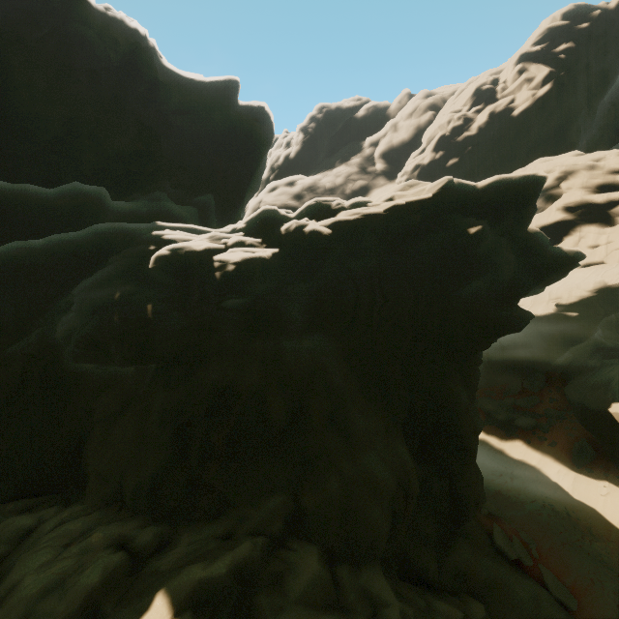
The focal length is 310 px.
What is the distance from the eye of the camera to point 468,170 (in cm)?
5112

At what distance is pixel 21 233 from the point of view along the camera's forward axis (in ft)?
55.4

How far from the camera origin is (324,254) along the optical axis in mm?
12984

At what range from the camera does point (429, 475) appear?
1211cm

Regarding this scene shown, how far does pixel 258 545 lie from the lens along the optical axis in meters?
7.58

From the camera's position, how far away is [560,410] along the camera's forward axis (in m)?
25.1

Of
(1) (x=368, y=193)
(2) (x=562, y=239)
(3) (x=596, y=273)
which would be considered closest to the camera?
(3) (x=596, y=273)

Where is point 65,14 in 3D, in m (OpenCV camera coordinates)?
(-21.70, -26.17, 27.50)

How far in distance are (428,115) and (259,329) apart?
74.6m

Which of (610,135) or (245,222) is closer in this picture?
(245,222)

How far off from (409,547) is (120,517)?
9.65 metres

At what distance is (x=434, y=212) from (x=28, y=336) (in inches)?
678

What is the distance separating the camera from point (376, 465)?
32.7 ft

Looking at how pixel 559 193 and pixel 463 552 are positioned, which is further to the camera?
pixel 559 193

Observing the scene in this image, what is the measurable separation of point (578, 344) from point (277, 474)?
2808cm

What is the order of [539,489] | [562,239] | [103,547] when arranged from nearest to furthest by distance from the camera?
[103,547], [539,489], [562,239]

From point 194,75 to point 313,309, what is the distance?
3642 centimetres

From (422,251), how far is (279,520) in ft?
34.7

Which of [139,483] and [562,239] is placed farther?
[562,239]

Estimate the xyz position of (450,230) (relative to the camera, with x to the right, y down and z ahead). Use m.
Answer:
(5.80, -3.25, 12.77)

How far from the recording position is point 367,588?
766cm

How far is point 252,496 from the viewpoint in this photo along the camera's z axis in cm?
888

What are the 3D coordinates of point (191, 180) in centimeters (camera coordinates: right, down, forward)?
(-1398, -1536, 3681)
